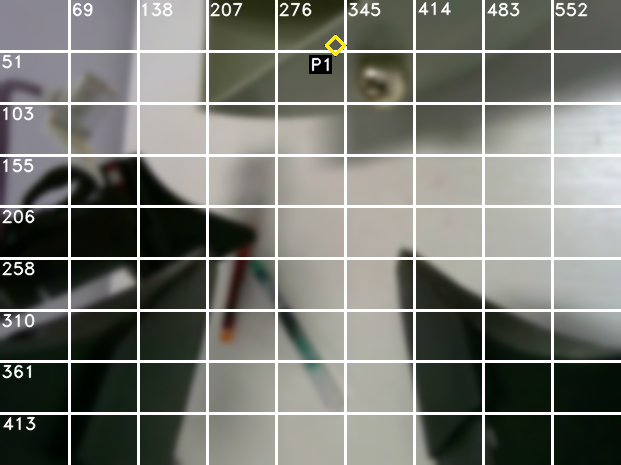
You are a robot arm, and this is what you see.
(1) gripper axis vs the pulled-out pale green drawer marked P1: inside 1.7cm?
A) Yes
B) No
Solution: B
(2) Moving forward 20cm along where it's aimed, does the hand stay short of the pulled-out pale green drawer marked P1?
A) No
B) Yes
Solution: A
